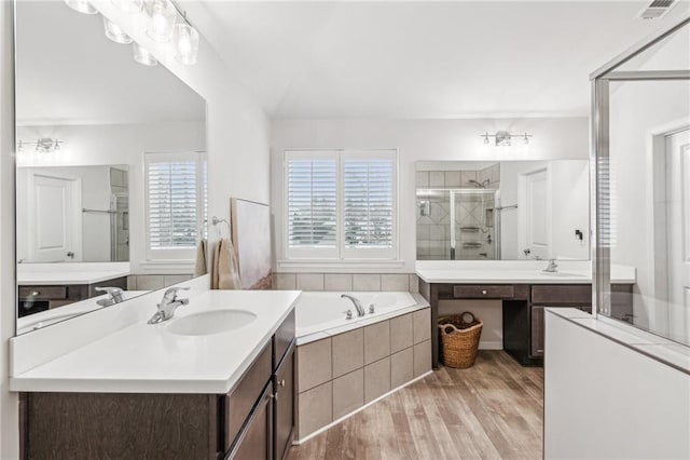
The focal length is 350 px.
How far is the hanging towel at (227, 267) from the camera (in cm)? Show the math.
Edges: (226, 238), (226, 289)
Physical span: about 30.8 cm
Span in the image = 289 - 238 = 51 px
Depth = focal length * physical span / span in the image = 350 * 30.8 / 51 = 211.4 cm
